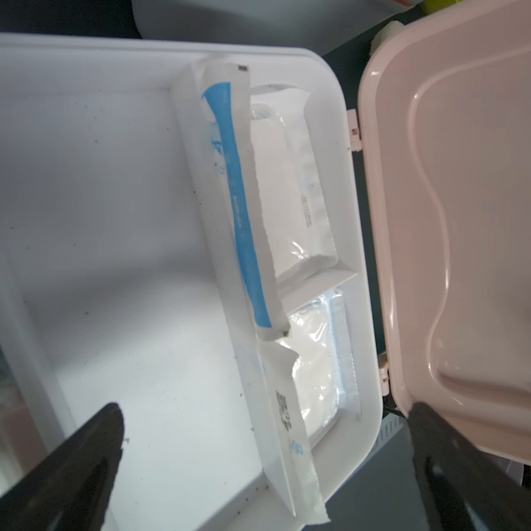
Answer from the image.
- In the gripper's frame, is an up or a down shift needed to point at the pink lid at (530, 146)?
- Go up.
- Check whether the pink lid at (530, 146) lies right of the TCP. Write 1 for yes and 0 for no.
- 1
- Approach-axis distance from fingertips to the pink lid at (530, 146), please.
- The pink lid at (530, 146): 0.102 m.
